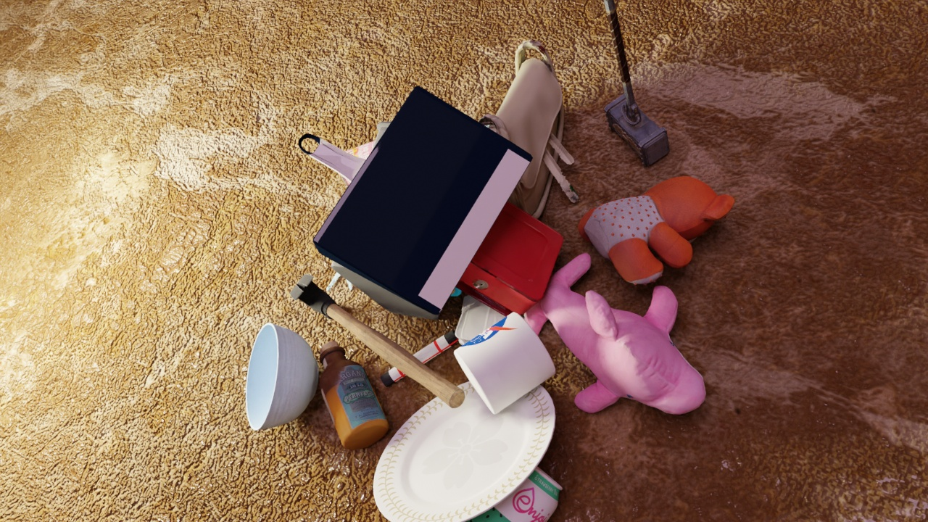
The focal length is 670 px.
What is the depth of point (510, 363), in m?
0.79
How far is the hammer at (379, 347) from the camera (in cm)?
91.7
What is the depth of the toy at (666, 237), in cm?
85.9
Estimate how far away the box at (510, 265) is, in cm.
89.3
